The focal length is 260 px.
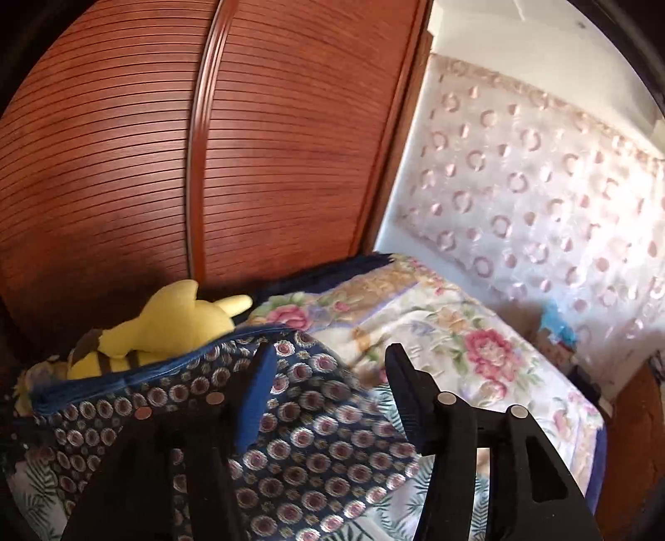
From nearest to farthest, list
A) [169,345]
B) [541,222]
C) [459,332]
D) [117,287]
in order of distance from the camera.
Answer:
[169,345] → [117,287] → [459,332] → [541,222]

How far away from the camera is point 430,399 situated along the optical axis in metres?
0.076

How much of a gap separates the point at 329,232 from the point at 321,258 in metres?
0.113

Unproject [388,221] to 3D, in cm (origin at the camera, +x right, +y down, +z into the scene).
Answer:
(47.6, -52.8, 207.9)

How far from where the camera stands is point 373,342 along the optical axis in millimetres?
796

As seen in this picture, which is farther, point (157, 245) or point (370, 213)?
point (370, 213)

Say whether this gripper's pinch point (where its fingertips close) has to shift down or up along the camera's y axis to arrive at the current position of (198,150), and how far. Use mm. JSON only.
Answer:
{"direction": "up", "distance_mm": 355}

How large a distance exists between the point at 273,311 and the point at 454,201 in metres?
1.452

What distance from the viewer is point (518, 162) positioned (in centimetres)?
114.1

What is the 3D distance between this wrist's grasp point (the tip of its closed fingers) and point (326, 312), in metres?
0.711

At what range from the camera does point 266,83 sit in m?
0.485

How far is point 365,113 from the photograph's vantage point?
0.744 metres

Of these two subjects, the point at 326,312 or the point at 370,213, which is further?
the point at 370,213

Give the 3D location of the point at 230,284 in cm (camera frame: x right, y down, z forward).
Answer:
(-32.4, -0.4, 79.7)

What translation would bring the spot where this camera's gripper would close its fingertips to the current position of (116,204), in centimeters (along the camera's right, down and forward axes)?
(-50.2, -22.4, 29.9)

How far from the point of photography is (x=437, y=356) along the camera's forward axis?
0.809 meters

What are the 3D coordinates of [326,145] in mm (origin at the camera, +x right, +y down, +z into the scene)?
(-16, -441, 741)

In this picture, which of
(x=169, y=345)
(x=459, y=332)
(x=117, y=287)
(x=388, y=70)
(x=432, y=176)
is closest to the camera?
(x=169, y=345)

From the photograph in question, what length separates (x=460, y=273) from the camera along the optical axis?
1.690m

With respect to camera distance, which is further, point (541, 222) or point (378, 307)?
point (541, 222)

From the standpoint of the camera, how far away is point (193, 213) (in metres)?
0.583

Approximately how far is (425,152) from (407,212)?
0.496m

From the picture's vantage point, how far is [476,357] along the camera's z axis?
82.9 cm

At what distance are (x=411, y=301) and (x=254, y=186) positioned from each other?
710mm

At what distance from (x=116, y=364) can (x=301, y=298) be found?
0.603m

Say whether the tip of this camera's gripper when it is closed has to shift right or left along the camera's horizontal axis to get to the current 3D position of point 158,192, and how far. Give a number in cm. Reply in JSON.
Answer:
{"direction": "left", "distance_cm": 41.7}

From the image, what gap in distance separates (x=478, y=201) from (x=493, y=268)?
1.486 feet
